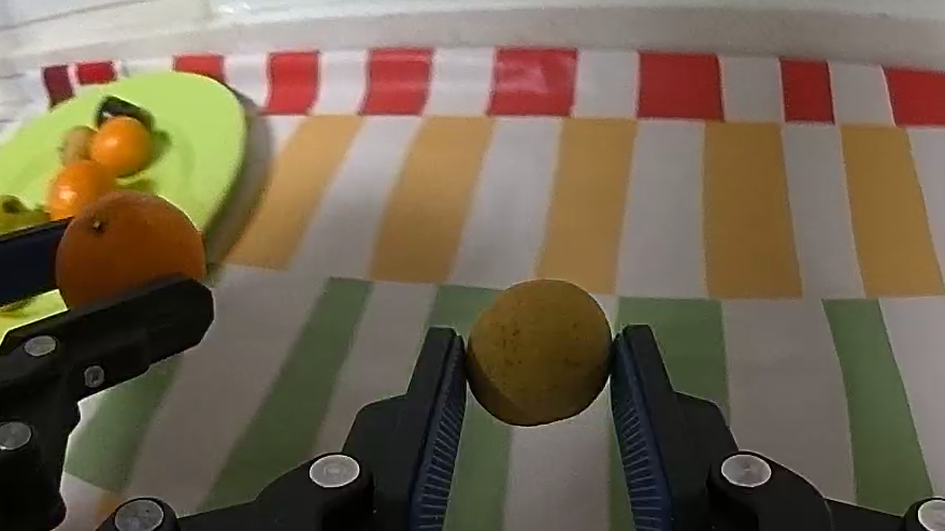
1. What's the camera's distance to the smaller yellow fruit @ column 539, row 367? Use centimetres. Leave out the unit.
11
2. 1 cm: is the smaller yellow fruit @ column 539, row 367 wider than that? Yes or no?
Yes
